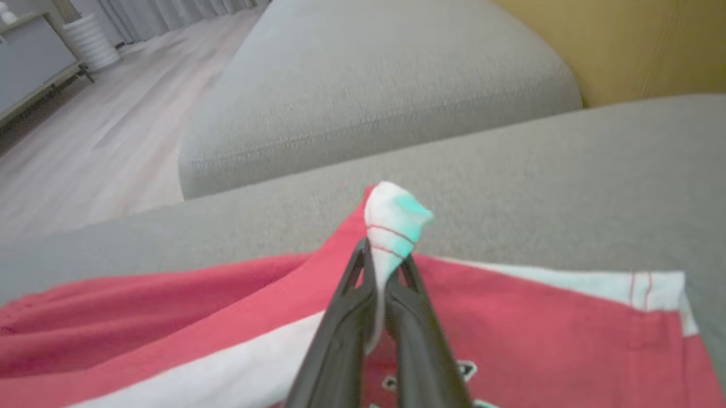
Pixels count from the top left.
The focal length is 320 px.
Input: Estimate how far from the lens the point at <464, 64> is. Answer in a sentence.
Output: It's about 40.3 cm away.
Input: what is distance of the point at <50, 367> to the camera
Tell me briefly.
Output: Close to 13.6 cm.
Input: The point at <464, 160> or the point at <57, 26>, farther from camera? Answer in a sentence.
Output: The point at <57, 26>, it's more distant.
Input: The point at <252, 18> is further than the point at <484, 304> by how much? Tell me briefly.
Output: Estimated 248.2 cm.
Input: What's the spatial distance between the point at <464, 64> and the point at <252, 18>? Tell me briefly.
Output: Around 274.7 cm.
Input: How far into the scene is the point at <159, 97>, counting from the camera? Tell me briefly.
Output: Roughly 174.6 cm from the viewpoint.
